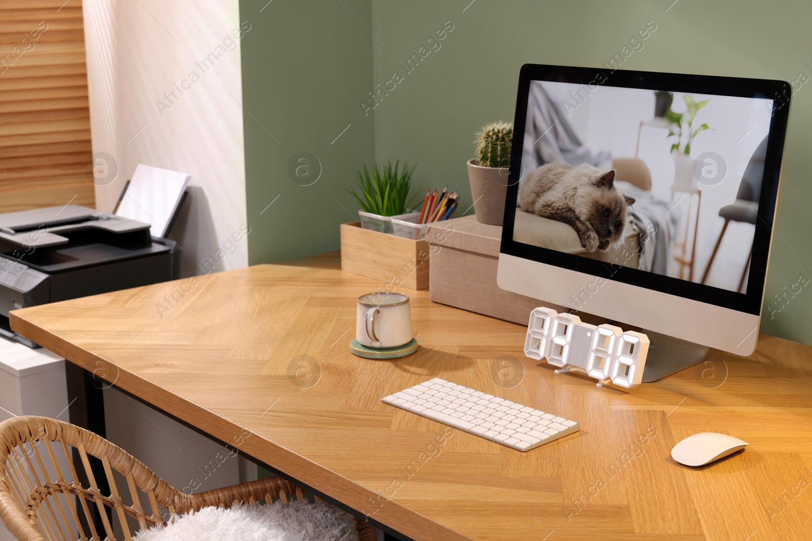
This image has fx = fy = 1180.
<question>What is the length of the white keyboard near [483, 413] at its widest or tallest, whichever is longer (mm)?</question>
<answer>About 283 mm, I think.</answer>
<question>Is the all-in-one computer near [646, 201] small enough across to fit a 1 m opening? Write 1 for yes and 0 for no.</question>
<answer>1</answer>
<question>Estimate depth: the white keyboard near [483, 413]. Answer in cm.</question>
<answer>Maybe 168.7 cm.</answer>
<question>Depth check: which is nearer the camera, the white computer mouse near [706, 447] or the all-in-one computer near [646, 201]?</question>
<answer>The white computer mouse is in front.</answer>
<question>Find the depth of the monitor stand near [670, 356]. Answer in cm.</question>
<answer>Looks like 188.2 cm.</answer>
